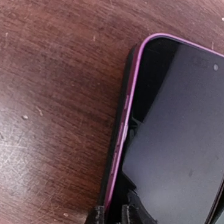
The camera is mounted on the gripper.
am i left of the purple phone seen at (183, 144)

yes

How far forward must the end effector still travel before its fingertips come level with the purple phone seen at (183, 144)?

Approximately 22 mm.

